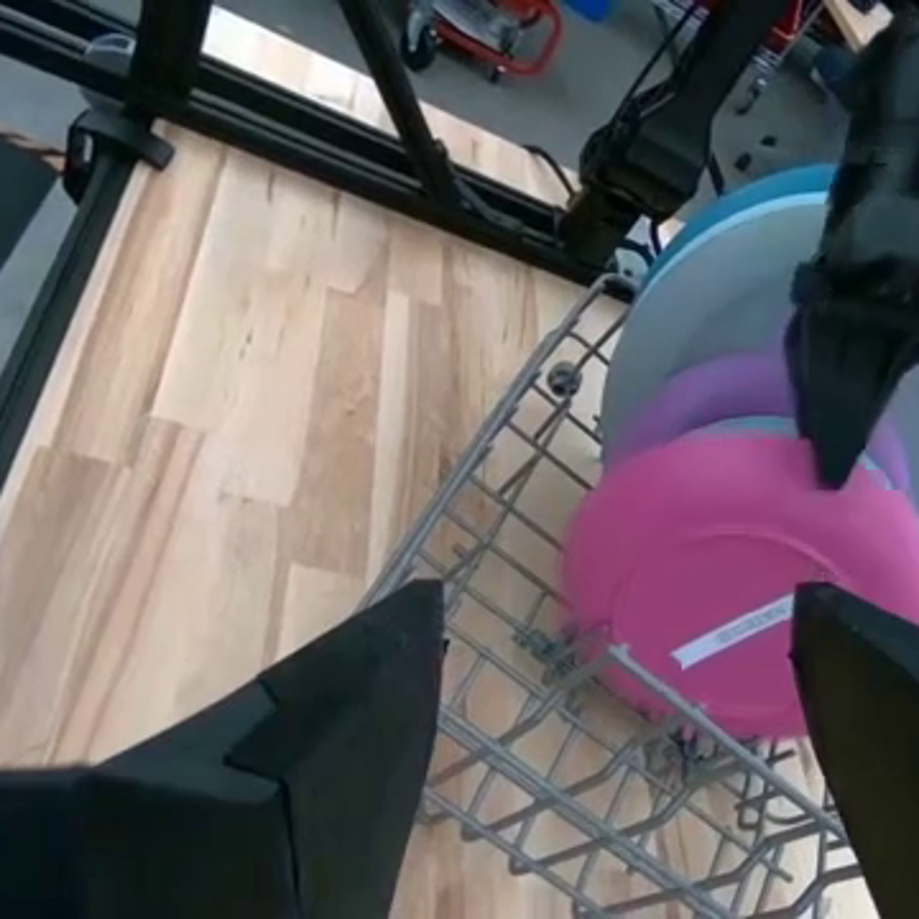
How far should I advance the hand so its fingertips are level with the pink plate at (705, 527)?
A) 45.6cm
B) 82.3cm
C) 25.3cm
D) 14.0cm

C)

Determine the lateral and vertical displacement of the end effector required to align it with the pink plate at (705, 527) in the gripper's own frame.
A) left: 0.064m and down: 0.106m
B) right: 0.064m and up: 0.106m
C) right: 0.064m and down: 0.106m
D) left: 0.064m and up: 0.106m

C)

